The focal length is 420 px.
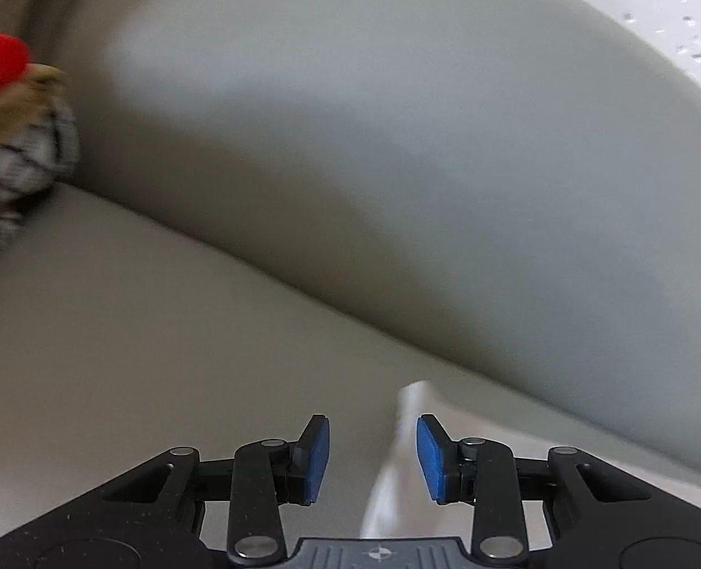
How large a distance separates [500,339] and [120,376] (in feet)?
0.780

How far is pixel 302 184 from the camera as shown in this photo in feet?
0.885

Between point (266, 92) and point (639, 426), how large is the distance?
1.241ft

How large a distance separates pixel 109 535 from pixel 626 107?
12.70 inches

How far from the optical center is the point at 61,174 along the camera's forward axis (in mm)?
252

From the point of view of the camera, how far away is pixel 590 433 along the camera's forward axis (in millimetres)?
266

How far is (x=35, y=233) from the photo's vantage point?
246mm

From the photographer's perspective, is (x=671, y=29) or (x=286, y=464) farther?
(x=671, y=29)

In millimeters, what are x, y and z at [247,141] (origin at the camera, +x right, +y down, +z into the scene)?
(-70, -97, 268)

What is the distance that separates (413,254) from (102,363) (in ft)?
0.650

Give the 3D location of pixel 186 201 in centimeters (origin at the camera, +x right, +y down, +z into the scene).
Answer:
(-11.9, -6.1, 28.6)

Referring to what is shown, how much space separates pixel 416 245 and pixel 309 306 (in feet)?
0.267

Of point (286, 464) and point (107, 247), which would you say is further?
point (107, 247)

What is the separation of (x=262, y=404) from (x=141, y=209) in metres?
0.186

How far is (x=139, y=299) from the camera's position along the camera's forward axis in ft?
0.781

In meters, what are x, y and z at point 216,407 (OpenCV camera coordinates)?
(-0.070, 0.061, 0.203)

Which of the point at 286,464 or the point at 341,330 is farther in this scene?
the point at 341,330

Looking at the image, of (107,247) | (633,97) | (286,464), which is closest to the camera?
(286,464)

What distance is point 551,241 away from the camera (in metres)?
0.250

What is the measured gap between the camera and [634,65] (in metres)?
0.208

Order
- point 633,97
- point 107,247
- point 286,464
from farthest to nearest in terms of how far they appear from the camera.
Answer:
point 107,247 > point 633,97 > point 286,464

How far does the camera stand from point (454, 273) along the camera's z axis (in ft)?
0.877

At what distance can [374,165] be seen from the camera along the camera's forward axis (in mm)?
259
